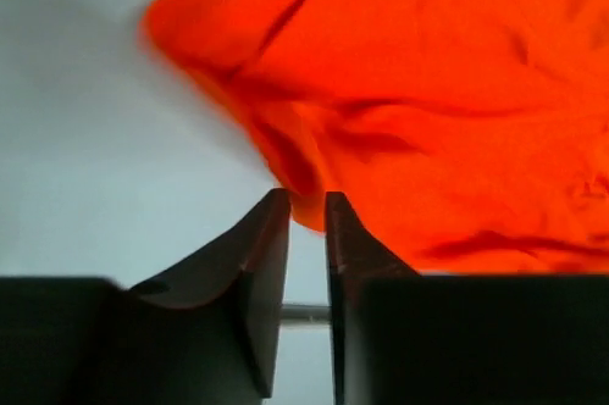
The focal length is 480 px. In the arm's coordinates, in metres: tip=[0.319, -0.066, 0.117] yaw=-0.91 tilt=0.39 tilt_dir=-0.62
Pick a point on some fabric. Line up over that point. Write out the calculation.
Fabric: at (409, 35)
Going straight down, the gripper lands at: (228, 33)
Error right in the picture: about 0.092 m
Error up in the picture: about -0.018 m
Picture right, in the arm's axes = (cos(yaw), sin(yaw)) = (cos(-0.91), sin(-0.91)) = (0.614, -0.790)
Picture up, in the arm's axes = (-sin(yaw), cos(yaw)) = (0.790, 0.614)
Move = error right * picture right + error up * picture up = 0.092 * (0.614, -0.790) + (-0.018) * (0.790, 0.614) = (0.042, -0.084) m
Goal = tip + move = (0.319, -0.066) + (0.042, -0.084) = (0.361, -0.150) m
Distance to move = sqrt(0.042^2 + (-0.084)^2) = 0.094 m
Lined up before moving (within 0.02 m)? 0.094 >= 0.02, so no
